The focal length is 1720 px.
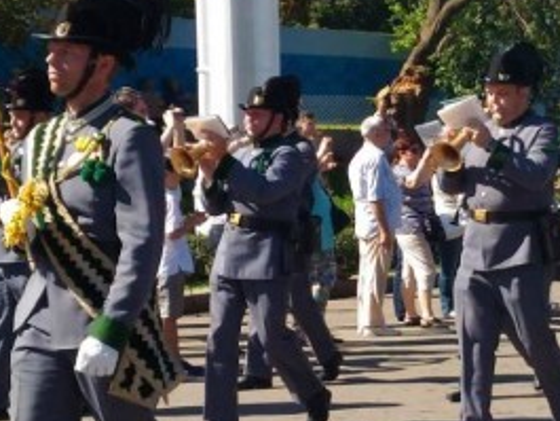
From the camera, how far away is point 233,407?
975cm

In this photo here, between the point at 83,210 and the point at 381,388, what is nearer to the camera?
the point at 83,210

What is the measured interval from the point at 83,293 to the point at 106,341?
32 cm

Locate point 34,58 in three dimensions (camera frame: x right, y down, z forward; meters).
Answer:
(-4.25, -2.66, 30.73)

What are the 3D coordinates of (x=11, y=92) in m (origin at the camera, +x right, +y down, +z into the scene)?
(-1.45, -0.64, 9.58)

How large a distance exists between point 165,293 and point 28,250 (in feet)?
19.1

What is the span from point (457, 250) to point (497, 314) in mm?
6494

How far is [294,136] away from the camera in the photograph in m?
10.0

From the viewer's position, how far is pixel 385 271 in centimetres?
1482

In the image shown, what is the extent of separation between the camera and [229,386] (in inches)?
380

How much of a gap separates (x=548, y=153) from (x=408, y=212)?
21.1ft

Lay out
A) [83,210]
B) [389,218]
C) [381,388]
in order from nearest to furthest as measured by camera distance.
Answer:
[83,210], [381,388], [389,218]

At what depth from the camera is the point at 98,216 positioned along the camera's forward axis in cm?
596

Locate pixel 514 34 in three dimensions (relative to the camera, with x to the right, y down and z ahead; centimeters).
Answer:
(386, -290, 2813)

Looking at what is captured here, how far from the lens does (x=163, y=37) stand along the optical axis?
254 inches

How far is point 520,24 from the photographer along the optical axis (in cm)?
2702

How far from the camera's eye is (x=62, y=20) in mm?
6132

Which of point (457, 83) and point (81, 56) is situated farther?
point (457, 83)

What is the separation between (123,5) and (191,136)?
13.4 ft

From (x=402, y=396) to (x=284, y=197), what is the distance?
86.2 inches

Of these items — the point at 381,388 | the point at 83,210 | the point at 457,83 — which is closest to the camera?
the point at 83,210

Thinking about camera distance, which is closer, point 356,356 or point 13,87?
point 13,87

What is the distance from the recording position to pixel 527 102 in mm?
9150
